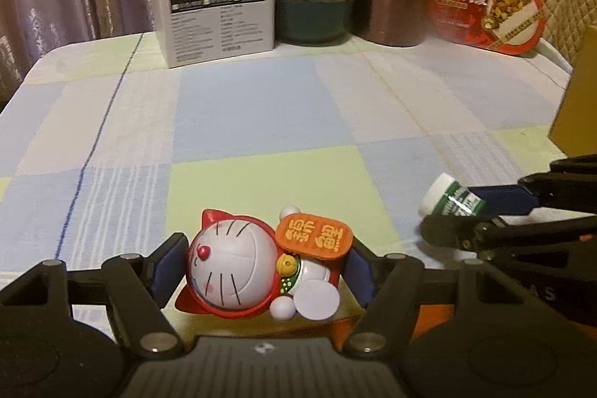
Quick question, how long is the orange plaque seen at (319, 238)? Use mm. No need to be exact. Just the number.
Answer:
29
